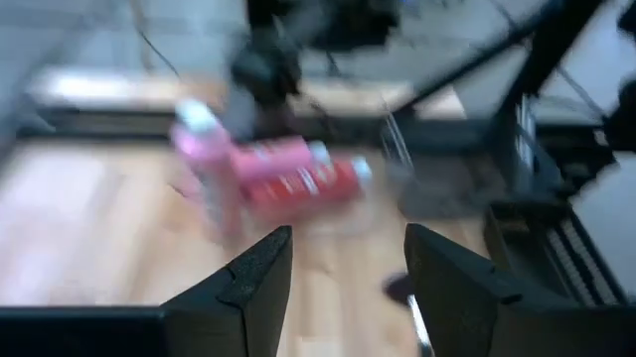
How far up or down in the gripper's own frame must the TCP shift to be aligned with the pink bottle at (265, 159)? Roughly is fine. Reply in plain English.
You'd move 0.05 m down.
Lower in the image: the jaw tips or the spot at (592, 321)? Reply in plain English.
The spot at (592, 321) is lower in the image.
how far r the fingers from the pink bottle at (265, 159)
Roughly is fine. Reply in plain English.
approx 0.28 m
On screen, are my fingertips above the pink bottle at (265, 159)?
No.
